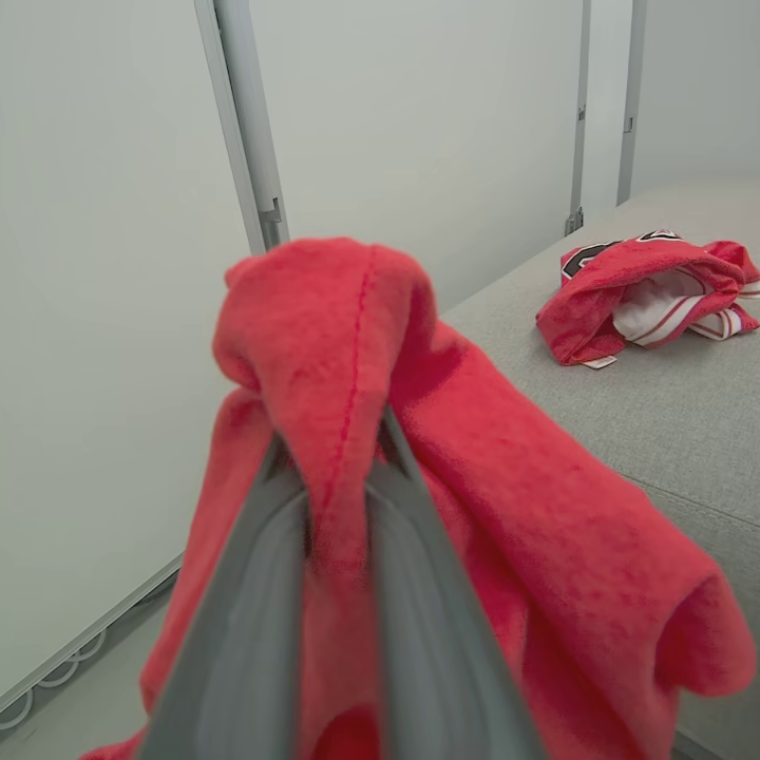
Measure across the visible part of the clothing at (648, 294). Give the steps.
Physical span ~ 9.8 cm
Edge pixels: (638, 237), (657, 346)
Span in the image = sqrt((657 - 638)**2 + (346 - 237)**2) = 111 px
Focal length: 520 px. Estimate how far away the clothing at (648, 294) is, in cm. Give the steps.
Depth = focal length * physical span / span in the image = 520 * 9.8 / 111 = 45.9 cm
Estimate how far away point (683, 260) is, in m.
0.418
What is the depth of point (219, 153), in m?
0.641
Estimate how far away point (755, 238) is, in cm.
67.4
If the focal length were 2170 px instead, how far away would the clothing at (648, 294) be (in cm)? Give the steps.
Depth = focal length * physical span / span in the image = 2170 * 9.8 / 111 = 191.6 cm
